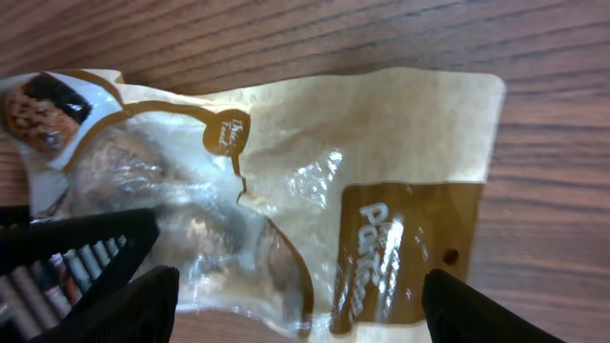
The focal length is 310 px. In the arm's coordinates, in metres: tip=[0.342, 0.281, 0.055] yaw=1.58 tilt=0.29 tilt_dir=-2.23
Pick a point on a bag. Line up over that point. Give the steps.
Bag: at (308, 177)
Going straight down, the gripper lands at: (328, 218)
Error right in the image ≈ -0.011 m
Error up in the image ≈ 0.018 m
Image right, in the arm's axes = (cos(yaw), sin(yaw)) = (cos(1.58), sin(1.58)) = (-0.009, 1.000)
Image up, in the arm's axes = (-sin(yaw), cos(yaw)) = (-1.000, -0.009)
Move = error right × image right + error up × image up = -0.011 × (-0.009, 1.000) + 0.018 × (-1.000, -0.009) = (-0.018, -0.011) m
Goal = tip + move = (0.342, 0.281) + (-0.018, -0.011) = (0.324, 0.270) m
Length of the move = √((-0.018)² + (-0.011)²) = 0.021 m
Lined up before moving (within 0.02 m)? 0.021 ≥ 0.02, so no
